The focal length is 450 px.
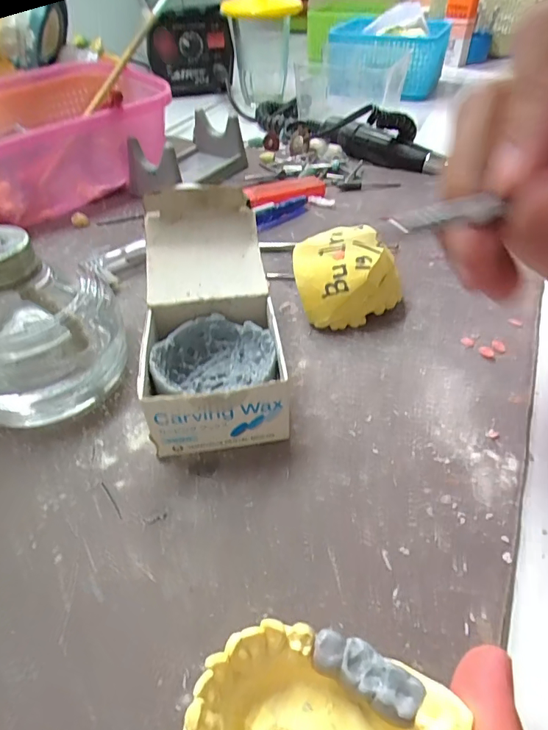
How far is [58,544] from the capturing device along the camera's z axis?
6.19 inches

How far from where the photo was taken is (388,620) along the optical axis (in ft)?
0.461

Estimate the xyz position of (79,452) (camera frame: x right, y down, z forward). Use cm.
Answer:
(-7.9, 3.5, 18.4)

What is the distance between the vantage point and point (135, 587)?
0.148 metres

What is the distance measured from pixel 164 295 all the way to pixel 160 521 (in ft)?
0.302

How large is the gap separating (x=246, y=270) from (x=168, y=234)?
0.139 feet

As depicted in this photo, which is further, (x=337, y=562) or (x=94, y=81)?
(x=94, y=81)

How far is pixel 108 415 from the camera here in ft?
0.653

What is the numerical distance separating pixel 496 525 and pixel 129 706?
12.8 cm

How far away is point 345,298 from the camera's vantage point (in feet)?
0.726

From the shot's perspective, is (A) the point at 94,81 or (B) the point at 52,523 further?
(A) the point at 94,81

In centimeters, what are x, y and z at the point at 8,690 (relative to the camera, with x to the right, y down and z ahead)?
(-7.3, 9.0, 12.7)

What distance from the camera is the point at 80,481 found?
175 millimetres

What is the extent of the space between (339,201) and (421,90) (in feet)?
0.980

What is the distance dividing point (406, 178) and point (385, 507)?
29.7cm

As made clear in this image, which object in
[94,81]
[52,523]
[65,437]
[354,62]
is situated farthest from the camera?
[354,62]

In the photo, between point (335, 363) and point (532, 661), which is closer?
point (532, 661)

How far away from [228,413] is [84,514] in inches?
2.48

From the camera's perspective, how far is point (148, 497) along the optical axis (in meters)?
0.170

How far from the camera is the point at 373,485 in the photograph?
0.173m

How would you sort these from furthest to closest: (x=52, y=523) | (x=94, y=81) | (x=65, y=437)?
(x=94, y=81), (x=65, y=437), (x=52, y=523)

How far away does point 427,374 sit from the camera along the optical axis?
0.698 feet

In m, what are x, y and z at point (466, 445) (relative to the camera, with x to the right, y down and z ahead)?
(0.078, 0.033, 0.185)
